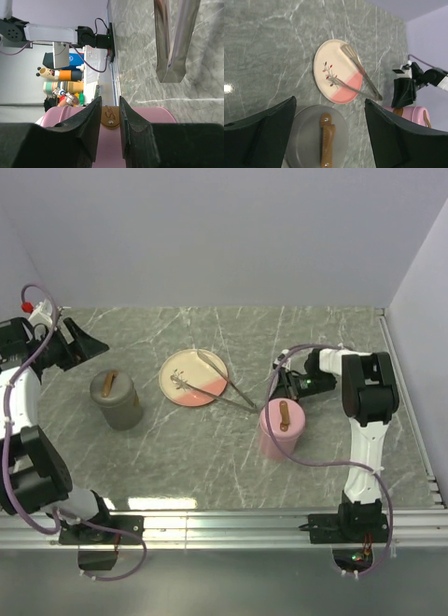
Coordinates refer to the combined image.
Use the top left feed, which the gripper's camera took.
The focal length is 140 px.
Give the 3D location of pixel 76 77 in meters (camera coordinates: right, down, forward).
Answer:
(-0.794, -0.127, 2.866)

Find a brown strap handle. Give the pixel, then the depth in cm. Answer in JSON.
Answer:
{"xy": [109, 118], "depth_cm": 16.1}

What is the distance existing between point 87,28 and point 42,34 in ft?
0.573

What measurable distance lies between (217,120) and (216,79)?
0.037 m

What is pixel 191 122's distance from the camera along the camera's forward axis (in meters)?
0.152

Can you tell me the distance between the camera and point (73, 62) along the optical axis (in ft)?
9.498

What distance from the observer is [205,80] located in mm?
136

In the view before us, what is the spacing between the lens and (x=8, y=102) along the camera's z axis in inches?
114.04

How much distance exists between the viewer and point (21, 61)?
307.0 cm

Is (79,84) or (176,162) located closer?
(176,162)

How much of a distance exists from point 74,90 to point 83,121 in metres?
2.785

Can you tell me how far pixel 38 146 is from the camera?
1.49 inches

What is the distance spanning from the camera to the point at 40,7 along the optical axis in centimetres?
75.0

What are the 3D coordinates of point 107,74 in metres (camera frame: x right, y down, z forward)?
(-0.036, -0.046, 0.709)

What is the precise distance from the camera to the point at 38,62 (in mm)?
3126

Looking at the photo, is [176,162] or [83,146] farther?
[83,146]

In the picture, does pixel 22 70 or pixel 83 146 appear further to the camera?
pixel 22 70

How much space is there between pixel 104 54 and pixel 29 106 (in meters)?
2.849
